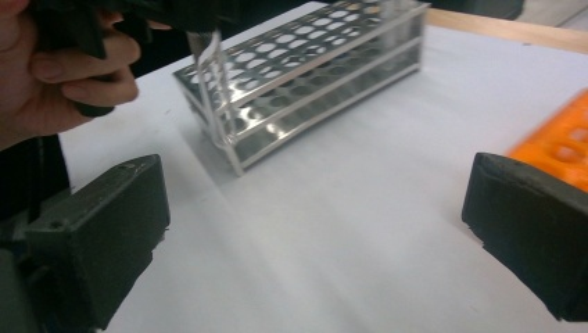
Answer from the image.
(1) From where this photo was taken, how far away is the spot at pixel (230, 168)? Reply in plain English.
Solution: The range from the camera to the spot at pixel (230, 168) is 11.4 inches.
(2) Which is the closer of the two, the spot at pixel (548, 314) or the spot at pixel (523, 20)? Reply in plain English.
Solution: Of the spot at pixel (548, 314) and the spot at pixel (523, 20), the camera is closer to the spot at pixel (548, 314).
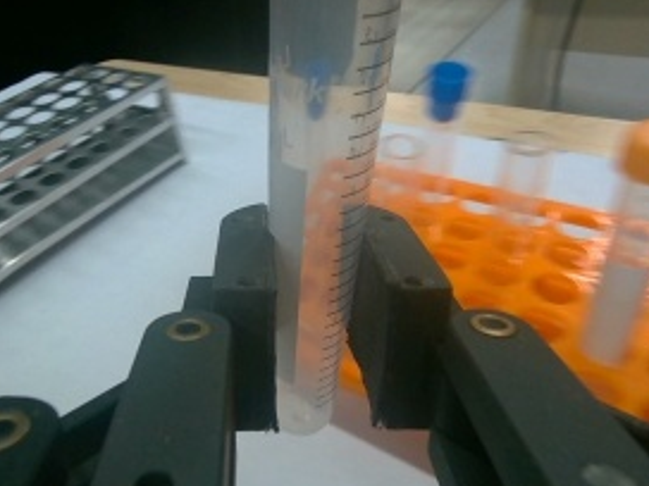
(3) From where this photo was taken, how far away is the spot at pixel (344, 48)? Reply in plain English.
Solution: The range from the camera to the spot at pixel (344, 48) is 2.5 inches.
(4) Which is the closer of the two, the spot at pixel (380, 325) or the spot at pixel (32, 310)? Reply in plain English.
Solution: Of the spot at pixel (380, 325) and the spot at pixel (32, 310), the camera is closer to the spot at pixel (380, 325).
